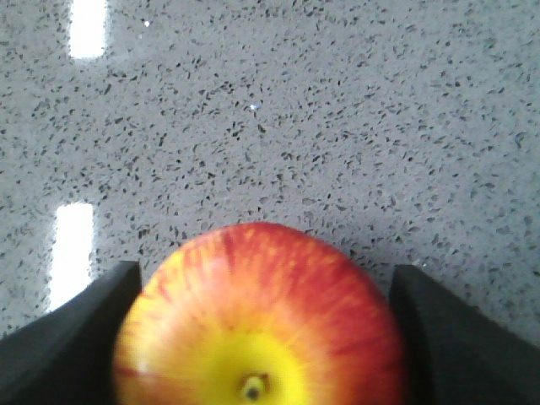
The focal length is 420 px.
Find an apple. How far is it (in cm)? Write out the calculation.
Position in the image: (259, 315)
Edges: (127, 313), (391, 313)
Span in pixels = 391 - 127 = 264 px
Actual span ≈ 5.8 cm
Depth = focal length * actual span / span in pixels = 420 * 5.8 / 264 = 9.2 cm
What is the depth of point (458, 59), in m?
0.17
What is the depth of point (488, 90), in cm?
16.2
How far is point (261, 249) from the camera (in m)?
0.10
